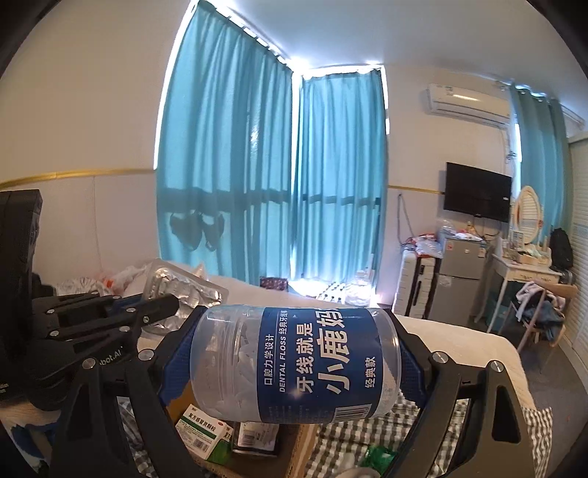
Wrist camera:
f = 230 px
* **distance camera to the surface at <160, 158> (meters):** 0.90
* **distance camera to the surface at <279, 62> (meters):** 1.63
* **distance camera to the surface at <225, 162> (meters):** 1.29
* **distance camera to the surface at <251, 291> (meters):** 0.72
* **distance camera to the surface at <384, 143> (meters):** 1.84
* **distance camera to the surface at <255, 184> (meters):** 1.65
